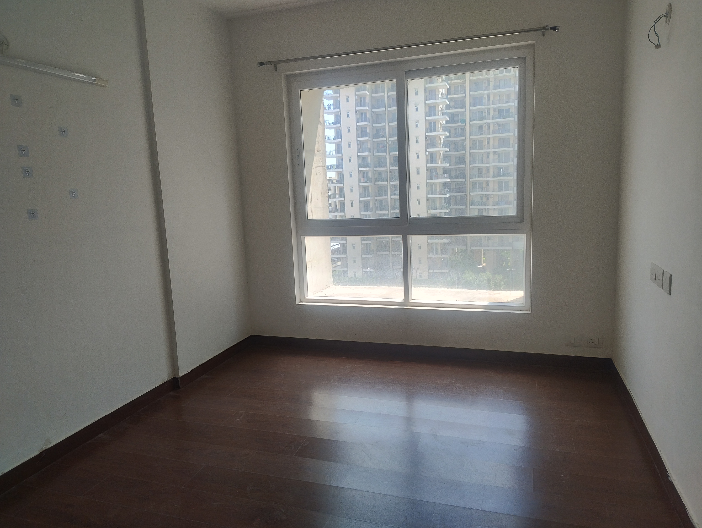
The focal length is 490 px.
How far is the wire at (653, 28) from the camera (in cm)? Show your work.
Edges: (664, 13), (656, 48)
Actual size: about 17.2 cm
Size in pixels = sqrt((664 - 656)^2 + (48 - 13)^2) = 36 px
Distance from the camera = focal length * actual size / size in pixels = 490 * 17.2 / 36 = 234.1 cm
